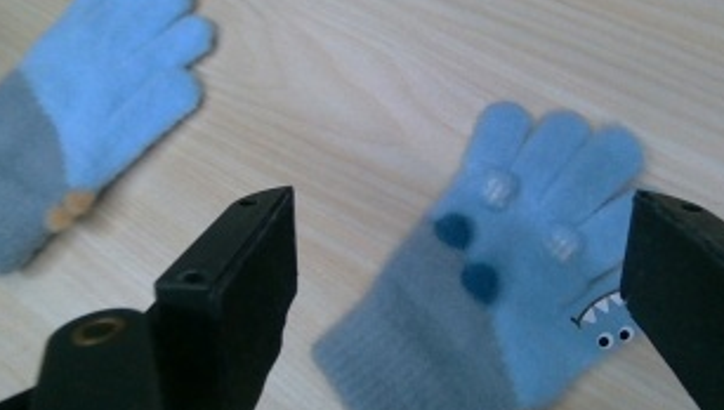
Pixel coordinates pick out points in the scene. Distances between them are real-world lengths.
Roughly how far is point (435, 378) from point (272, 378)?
0.060 meters

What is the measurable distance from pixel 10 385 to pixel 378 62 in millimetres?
187

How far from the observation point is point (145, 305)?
0.668ft

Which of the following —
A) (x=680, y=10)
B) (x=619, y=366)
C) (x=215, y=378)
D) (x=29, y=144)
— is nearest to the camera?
(x=215, y=378)

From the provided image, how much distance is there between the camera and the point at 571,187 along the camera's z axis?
17.0 centimetres

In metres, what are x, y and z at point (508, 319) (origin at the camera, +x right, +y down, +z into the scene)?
(0.047, 0.037, 0.163)

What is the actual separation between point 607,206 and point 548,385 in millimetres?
62

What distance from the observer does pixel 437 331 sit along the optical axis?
16.5cm

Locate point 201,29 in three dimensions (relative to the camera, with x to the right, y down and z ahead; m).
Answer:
(-0.067, -0.075, 0.221)

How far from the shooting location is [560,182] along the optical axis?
0.562ft

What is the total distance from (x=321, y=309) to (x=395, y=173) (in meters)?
0.057

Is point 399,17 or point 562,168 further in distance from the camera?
point 399,17

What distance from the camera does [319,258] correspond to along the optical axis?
0.193 metres

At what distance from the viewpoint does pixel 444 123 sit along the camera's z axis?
19.4cm

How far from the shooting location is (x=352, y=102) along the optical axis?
0.671 ft

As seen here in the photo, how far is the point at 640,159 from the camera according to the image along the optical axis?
0.549ft

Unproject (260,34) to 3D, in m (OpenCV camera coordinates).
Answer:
(-0.043, -0.074, 0.221)

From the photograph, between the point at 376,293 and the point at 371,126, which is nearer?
the point at 376,293

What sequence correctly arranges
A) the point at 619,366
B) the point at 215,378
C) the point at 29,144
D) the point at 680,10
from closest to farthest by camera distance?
the point at 215,378
the point at 619,366
the point at 680,10
the point at 29,144

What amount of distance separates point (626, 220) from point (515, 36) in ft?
0.272

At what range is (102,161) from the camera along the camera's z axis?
211mm

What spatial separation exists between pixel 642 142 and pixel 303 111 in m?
0.130

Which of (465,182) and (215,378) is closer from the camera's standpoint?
(215,378)
